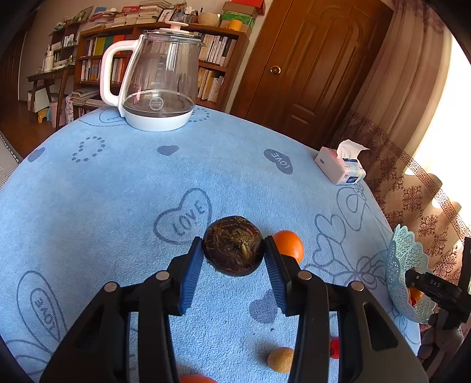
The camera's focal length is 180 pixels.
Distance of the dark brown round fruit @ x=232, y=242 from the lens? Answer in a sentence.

I'd estimate 10.6 centimeters.

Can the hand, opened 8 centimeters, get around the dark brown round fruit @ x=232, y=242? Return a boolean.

true

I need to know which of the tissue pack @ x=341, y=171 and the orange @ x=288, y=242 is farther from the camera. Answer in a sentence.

It's the tissue pack.

